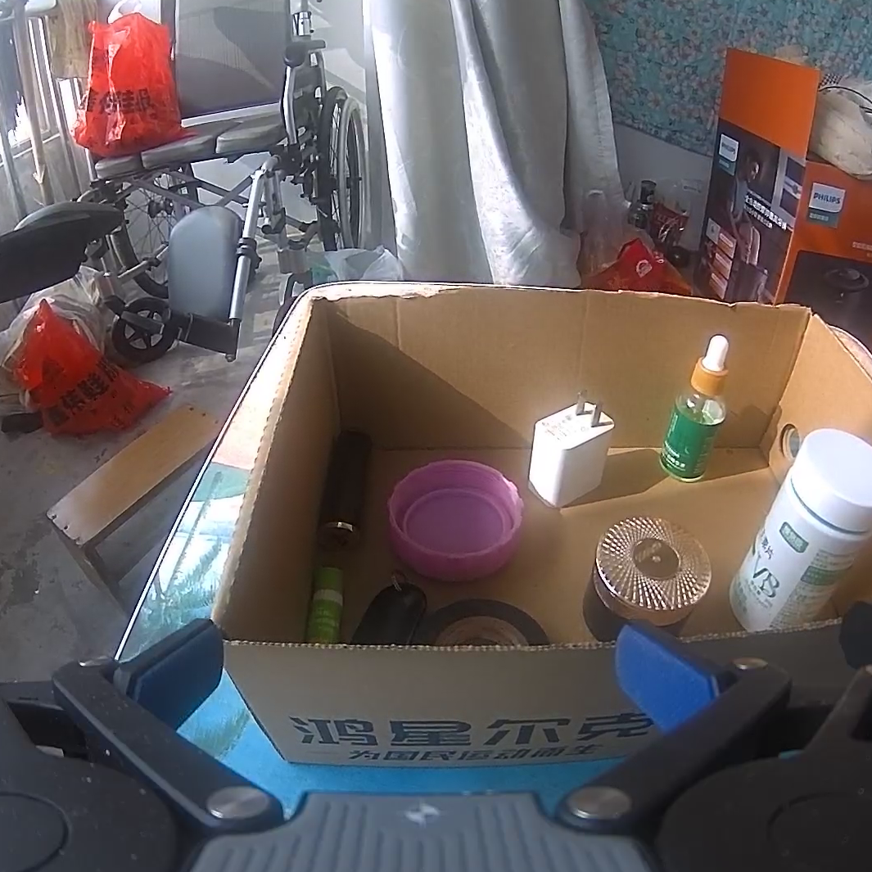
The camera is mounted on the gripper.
Which way should the camera pan to push the white plug adapter further from the centre of the view, left or right?
Answer: left
To increase the gap between the tape roll and the white-capped supplement bottle at pixel (839,487) by moving only the tape roll, do I sweep it right or left in the image?
Answer: left
Which is nearer to bumping into the top border of the picture: the tape roll or the green dropper bottle at pixel (698,409)?
Answer: the green dropper bottle
Splitting the picture with one vertical line so the green dropper bottle at pixel (698,409) and the tape roll land on different sides, which side gets the tape roll: right or left?
Answer: left
To centre the white plug adapter in the photo, should the camera be panned left or right?
Answer: right
